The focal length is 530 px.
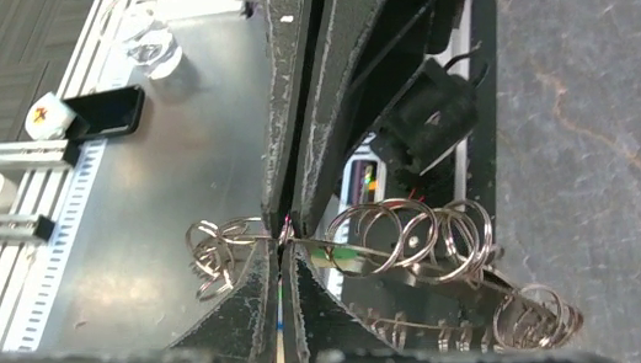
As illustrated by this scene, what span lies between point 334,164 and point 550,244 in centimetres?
41.9

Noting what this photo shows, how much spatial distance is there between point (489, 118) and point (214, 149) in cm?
32.0

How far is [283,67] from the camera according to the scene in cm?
13.0

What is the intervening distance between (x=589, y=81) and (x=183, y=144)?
1.535 feet

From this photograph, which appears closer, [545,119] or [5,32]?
[545,119]

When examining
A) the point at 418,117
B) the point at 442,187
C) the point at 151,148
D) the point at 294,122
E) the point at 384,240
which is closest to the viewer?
the point at 294,122

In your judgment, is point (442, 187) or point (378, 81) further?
point (442, 187)

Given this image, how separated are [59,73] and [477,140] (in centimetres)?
197.8

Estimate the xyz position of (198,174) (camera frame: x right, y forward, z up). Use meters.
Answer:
(-0.150, 0.642, 0.009)

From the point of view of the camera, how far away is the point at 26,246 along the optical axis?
66.4 cm

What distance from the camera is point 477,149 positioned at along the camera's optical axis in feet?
1.848

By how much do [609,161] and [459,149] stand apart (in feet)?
0.456

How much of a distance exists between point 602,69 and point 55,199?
0.671 m

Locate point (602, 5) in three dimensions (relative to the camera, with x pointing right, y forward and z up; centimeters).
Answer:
(30.8, 60.2, 19.3)

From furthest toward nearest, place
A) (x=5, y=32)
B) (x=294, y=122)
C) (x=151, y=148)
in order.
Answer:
(x=5, y=32)
(x=151, y=148)
(x=294, y=122)

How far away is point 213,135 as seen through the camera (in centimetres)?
66.2

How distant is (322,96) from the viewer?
129 millimetres

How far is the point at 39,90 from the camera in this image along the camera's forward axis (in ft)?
6.779

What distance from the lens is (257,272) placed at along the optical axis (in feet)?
0.380

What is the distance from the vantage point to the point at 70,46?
214.3 cm

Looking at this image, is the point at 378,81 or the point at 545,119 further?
the point at 545,119

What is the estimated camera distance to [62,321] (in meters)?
0.599

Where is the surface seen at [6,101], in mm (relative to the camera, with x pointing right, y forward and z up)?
(-1289, 2095, 329)
